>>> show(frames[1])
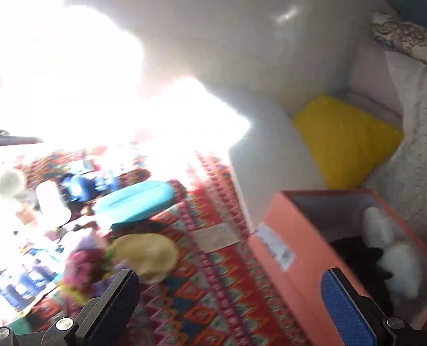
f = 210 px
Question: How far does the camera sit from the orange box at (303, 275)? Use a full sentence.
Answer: The distance between the camera and the orange box at (303, 275) comes out to 24.9 centimeters.

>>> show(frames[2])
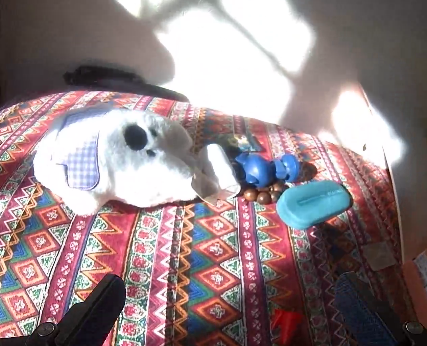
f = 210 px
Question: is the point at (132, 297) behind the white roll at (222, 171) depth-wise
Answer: No

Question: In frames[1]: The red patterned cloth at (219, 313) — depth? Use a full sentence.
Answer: The estimated depth of the red patterned cloth at (219, 313) from the camera is 23.3 centimeters.

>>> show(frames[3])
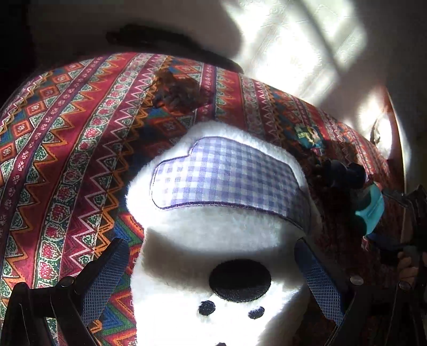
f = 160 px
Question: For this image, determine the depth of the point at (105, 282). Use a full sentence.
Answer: The point at (105, 282) has a depth from the camera of 6.1 centimeters.

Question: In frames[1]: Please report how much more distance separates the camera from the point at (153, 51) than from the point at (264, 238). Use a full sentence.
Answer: The front-to-back separation from the point at (264, 238) back to the point at (153, 51) is 10.9 centimeters.

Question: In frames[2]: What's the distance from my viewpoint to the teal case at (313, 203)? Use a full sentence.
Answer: The z-distance from the camera to the teal case at (313, 203) is 27.5 centimeters.

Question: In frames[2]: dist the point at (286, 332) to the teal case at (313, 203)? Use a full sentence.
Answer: The estimated distance from the teal case at (313, 203) to the point at (286, 332) is 17.6 centimeters.

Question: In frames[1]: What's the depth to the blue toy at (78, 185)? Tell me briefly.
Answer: The blue toy at (78, 185) sits 31.1 centimeters from the camera.

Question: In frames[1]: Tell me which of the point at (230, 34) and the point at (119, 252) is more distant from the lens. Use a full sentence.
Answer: Between the point at (230, 34) and the point at (119, 252), the one lying at greater depth is the point at (230, 34).

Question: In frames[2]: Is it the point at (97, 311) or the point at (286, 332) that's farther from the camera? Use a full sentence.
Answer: When the point at (97, 311) and the point at (286, 332) are compared by camera distance, the farther is the point at (286, 332).

